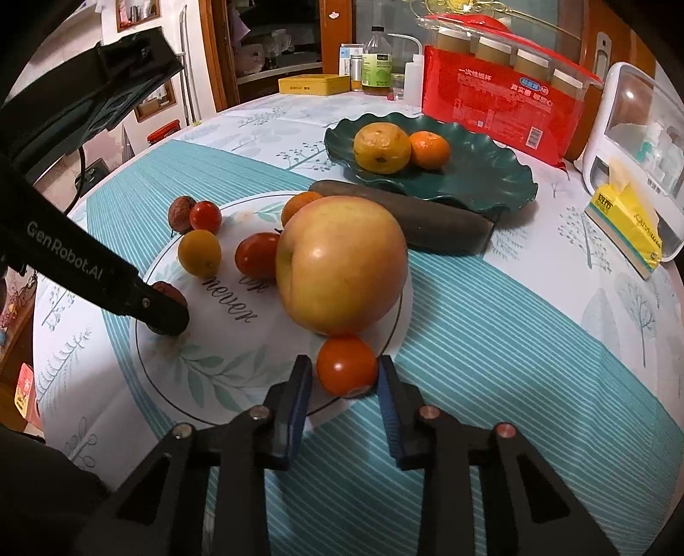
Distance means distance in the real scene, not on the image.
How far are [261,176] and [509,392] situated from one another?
28.4 cm

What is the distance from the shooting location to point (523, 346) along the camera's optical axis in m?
0.131

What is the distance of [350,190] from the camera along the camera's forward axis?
0.173 metres

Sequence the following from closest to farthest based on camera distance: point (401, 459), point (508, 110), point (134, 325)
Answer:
point (401, 459), point (134, 325), point (508, 110)

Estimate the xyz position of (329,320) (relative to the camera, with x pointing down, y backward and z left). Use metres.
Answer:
(0.010, -0.099, 0.005)

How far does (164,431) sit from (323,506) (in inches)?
3.67

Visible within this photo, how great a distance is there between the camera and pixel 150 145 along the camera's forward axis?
3.132 ft

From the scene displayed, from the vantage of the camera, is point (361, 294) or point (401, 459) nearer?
point (401, 459)

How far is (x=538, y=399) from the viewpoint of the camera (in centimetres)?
11.1

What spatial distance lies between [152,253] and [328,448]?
8.28 inches

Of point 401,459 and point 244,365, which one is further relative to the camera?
point 244,365

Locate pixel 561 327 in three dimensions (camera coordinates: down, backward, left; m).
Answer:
(0.024, -0.136, -0.156)

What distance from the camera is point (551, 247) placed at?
0.184 metres

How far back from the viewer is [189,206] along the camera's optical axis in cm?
18.3

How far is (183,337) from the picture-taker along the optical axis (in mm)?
139

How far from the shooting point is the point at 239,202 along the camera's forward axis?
219mm

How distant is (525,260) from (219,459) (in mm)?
230

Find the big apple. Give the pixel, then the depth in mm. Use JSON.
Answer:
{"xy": [342, 265], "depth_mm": 91}
